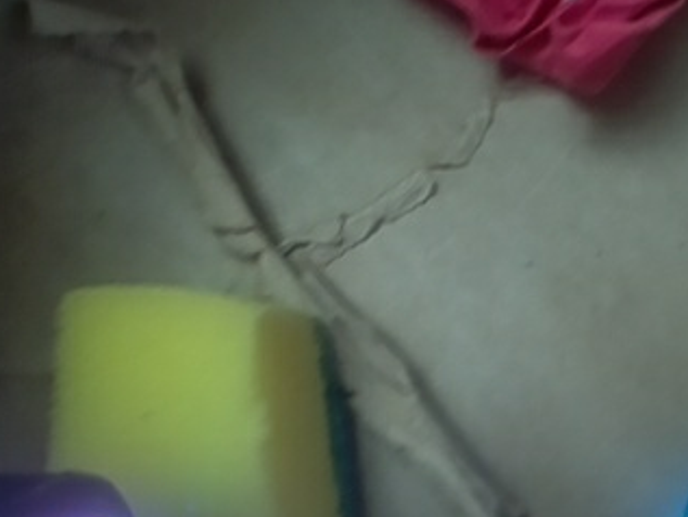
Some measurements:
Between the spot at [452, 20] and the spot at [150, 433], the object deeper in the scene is the spot at [452, 20].
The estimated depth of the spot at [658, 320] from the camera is 0.12 meters.
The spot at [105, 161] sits 0.13 meters from the camera.
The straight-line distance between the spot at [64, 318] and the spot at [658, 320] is 0.10 meters.
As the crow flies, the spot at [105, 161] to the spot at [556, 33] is 0.08 meters.
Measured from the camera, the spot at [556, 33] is 0.10 meters away.
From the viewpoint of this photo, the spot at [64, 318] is 0.10 meters away.
